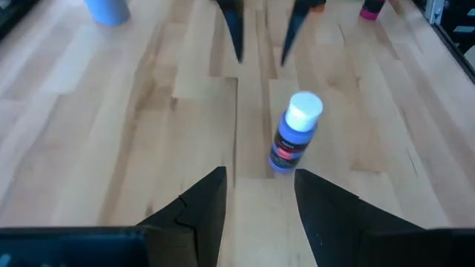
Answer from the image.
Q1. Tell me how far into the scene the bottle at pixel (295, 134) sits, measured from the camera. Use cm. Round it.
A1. 21 cm

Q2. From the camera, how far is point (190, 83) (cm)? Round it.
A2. 34 cm

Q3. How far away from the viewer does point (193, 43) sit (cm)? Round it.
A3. 39 cm

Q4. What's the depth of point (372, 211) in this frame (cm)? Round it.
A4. 7 cm

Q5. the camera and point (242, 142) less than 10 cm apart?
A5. nope

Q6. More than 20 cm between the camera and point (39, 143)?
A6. yep

